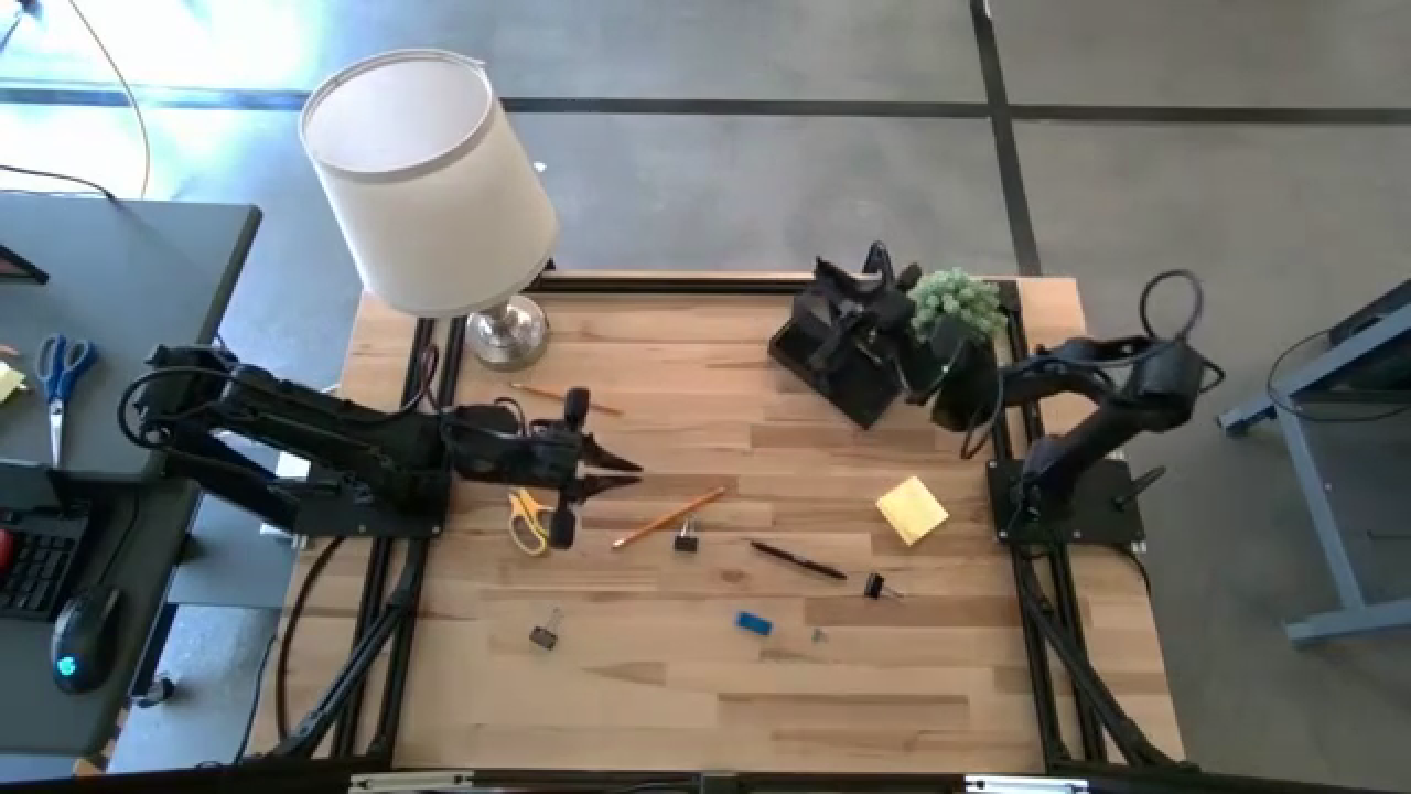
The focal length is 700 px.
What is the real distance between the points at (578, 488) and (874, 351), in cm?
40.9
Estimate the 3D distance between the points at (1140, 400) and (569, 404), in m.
0.608
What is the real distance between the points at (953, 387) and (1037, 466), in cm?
16.1
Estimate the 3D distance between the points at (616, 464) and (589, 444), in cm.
4.1
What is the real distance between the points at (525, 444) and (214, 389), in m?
0.326
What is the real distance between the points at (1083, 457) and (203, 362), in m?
0.990
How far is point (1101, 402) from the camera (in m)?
0.719
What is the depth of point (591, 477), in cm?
82.2
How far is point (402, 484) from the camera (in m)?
0.917
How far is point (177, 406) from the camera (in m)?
0.706
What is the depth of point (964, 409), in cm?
87.0
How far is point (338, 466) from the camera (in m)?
0.855
